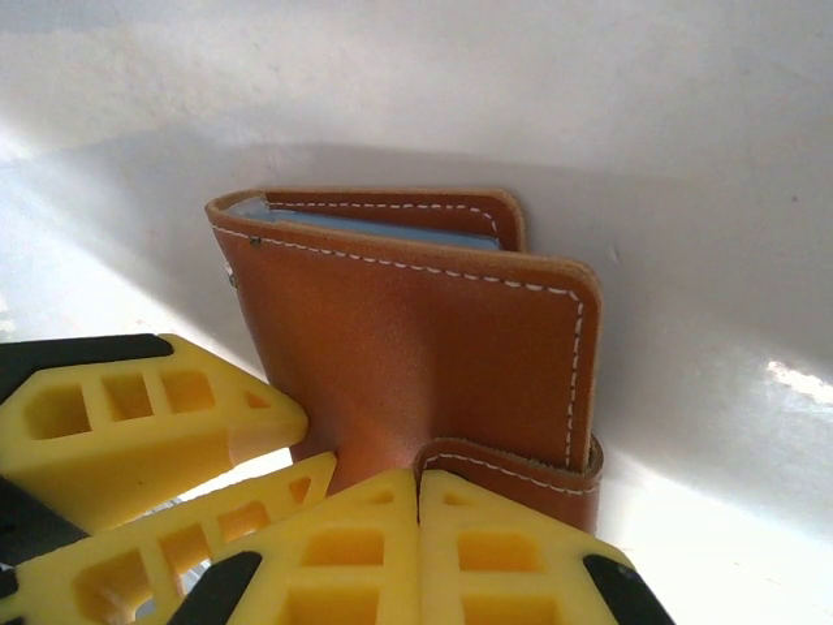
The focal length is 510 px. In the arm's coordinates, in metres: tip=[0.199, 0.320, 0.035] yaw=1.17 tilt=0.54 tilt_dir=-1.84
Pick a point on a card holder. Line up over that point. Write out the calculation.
Card holder: at (423, 354)
Spot straight below the gripper: (477, 419)
Offset right in the image ≈ -0.003 m
Offset up in the image ≈ 0.028 m
Image right, in the arm's axes = (cos(yaw), sin(yaw)) = (cos(1.17), sin(1.17)) = (0.390, 0.921)
Image up, in the arm's axes = (-sin(yaw), cos(yaw)) = (-0.921, 0.390)
Move = offset right * image right + offset up * image up = -0.003 * (0.390, 0.921) + 0.028 * (-0.921, 0.390) = (-0.027, 0.008) m
Goal = tip + move = (0.199, 0.320) + (-0.027, 0.008) = (0.172, 0.328) m
Length of the move = sqrt((-0.027)^2 + 0.008^2) = 0.028 m
Lined up to begin with (within 0.02 m)? 0.028 >= 0.02, so no
